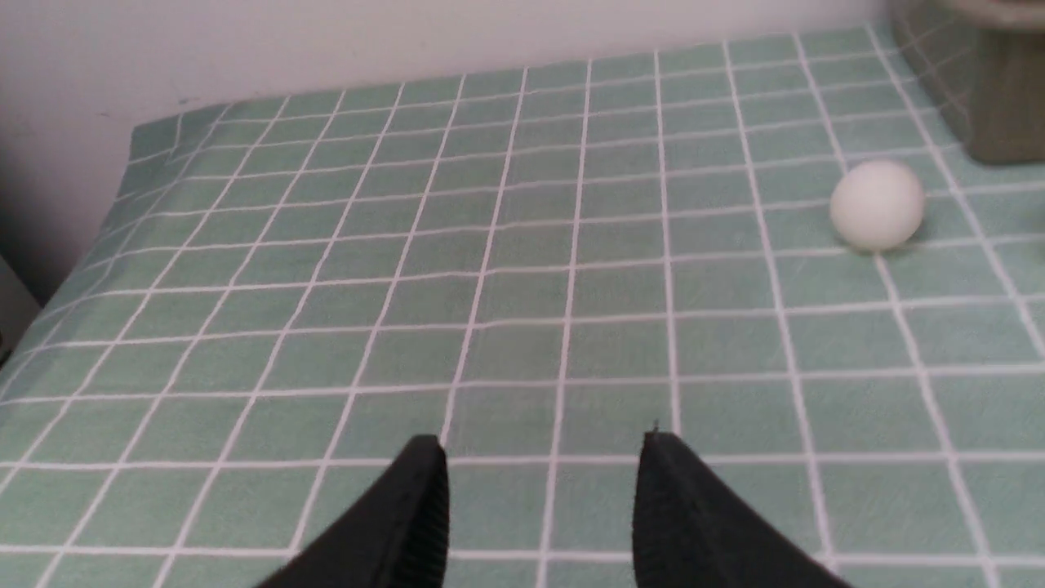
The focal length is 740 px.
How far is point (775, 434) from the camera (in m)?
0.290
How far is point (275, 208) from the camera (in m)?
0.468
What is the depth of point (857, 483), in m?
0.269
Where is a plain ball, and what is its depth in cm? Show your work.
Position in the image: (879, 194)
Endpoints: (878, 160), (878, 251)
Apparent span = 251 - 160 = 91 px
True span ≈ 4.2 cm
Depth = focal length × true span / apparent span = 740 × 4.2 / 91 = 34.2 cm
